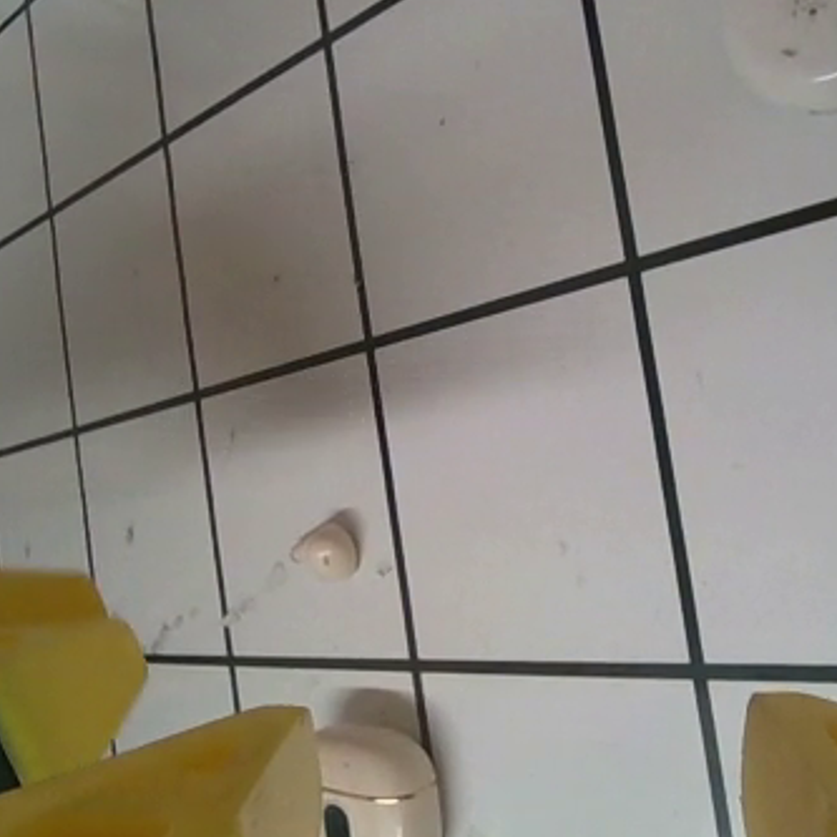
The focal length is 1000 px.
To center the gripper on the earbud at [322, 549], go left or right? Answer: It's left for the earbud at [322, 549].
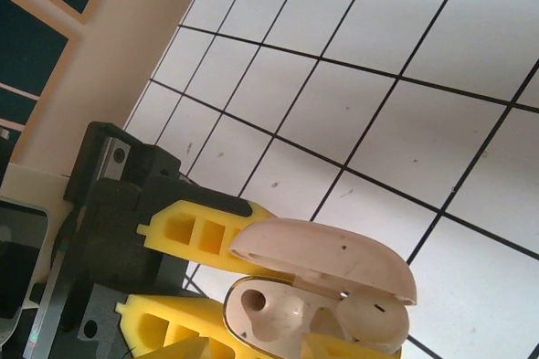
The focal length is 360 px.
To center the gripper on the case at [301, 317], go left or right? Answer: It's right for the case at [301, 317].
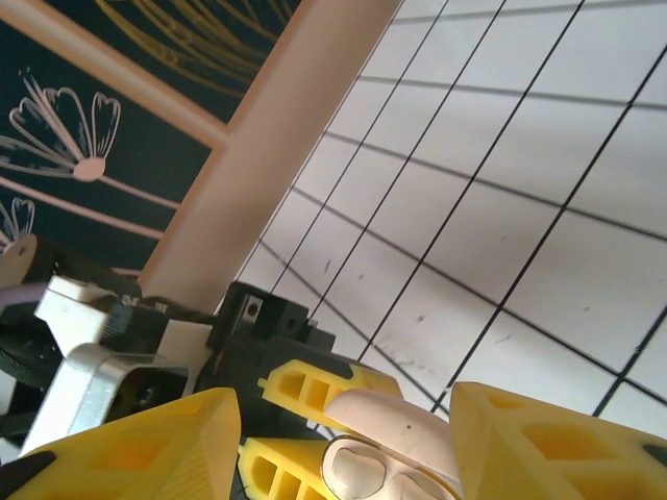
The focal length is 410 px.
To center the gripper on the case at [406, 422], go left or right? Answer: It's right for the case at [406, 422].
